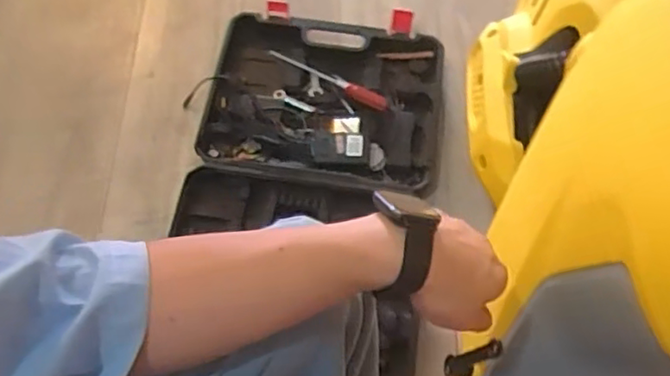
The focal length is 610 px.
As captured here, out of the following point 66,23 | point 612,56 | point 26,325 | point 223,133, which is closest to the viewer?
point 26,325

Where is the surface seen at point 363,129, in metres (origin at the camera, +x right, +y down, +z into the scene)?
(0.050, -0.103, 1.081)

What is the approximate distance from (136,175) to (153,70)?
211 millimetres

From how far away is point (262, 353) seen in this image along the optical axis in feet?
1.46

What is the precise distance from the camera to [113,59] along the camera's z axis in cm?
118.6

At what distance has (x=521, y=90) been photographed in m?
0.82

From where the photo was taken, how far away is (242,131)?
3.560ft

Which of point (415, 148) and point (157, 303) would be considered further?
point (415, 148)

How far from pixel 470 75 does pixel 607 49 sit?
1.078ft

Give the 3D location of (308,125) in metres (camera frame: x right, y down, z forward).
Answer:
(-0.047, -0.112, 1.096)

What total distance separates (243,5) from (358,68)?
0.811 ft

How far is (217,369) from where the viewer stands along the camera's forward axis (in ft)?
1.46

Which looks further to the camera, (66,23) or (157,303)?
(66,23)

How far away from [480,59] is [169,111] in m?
0.57

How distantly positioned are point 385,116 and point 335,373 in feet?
2.26

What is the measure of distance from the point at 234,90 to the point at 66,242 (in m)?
0.72

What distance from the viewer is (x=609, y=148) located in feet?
1.76

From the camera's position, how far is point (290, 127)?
43.25 inches

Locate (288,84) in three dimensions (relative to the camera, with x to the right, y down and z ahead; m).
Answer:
(-0.086, -0.194, 1.145)

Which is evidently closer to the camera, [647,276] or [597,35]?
[647,276]

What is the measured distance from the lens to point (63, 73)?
1200mm

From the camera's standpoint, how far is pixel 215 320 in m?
0.40

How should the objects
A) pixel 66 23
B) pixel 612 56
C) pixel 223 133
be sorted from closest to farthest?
1. pixel 612 56
2. pixel 223 133
3. pixel 66 23
